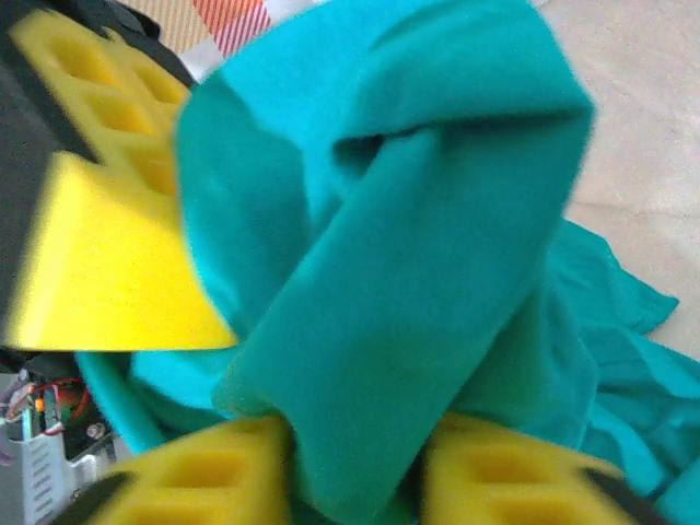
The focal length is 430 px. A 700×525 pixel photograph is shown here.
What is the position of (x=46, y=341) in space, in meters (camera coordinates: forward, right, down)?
(0.066, -0.047, 0.012)

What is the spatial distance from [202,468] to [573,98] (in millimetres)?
78

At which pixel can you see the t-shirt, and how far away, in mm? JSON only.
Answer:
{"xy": [416, 296], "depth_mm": 61}

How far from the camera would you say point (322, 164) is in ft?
0.213

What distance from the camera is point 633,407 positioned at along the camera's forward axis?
25.9 cm

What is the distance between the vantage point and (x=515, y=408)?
8.3cm

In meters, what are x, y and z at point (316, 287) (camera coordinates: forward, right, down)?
(0.060, -0.004, 0.003)

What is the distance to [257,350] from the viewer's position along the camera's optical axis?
0.063 m

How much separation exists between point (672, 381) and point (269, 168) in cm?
28.7

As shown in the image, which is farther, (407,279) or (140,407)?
(140,407)

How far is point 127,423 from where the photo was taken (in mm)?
91

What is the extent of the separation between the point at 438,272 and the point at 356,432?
0.090 ft

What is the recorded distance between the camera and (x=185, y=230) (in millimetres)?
66

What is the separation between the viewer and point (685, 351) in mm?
277

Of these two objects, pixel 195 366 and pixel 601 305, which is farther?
pixel 601 305

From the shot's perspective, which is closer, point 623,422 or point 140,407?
point 140,407

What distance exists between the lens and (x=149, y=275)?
0.066 meters

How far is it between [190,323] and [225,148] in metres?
0.030
